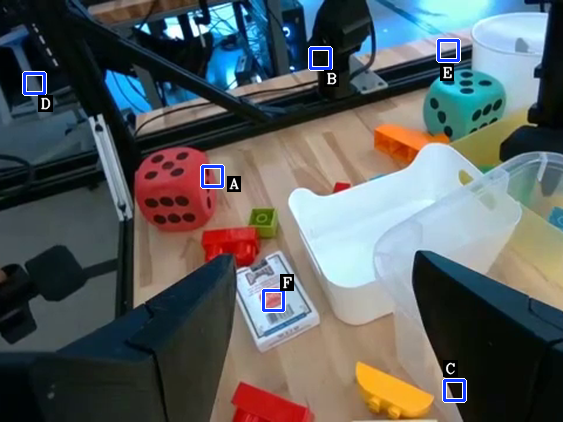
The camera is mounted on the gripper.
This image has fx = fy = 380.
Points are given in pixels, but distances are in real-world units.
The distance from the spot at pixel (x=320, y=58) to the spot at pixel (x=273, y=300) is 403 millimetres.
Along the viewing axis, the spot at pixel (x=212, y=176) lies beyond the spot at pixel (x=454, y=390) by 439 millimetres.
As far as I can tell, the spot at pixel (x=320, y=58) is 604 millimetres from the camera.
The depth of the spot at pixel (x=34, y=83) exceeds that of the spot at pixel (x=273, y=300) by 1275 millimetres.
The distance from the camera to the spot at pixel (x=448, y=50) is 718 millimetres.
